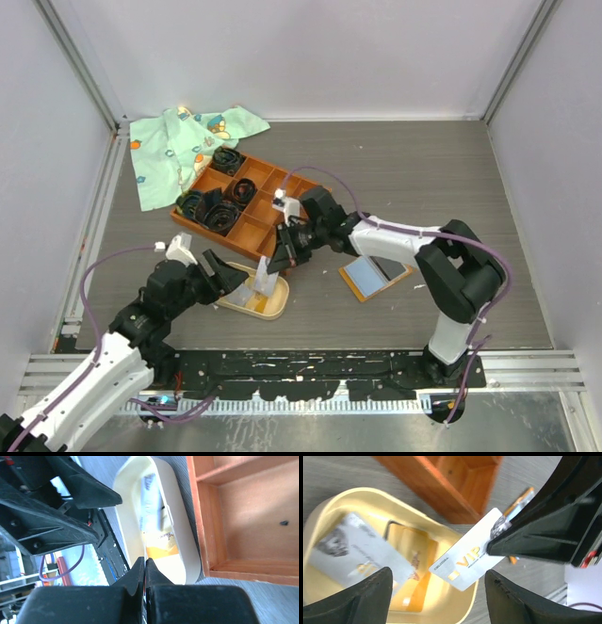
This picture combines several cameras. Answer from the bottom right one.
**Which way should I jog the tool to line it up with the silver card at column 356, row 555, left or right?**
left

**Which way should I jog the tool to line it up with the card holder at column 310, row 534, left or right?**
left

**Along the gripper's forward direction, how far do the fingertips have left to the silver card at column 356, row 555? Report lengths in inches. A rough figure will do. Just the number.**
1

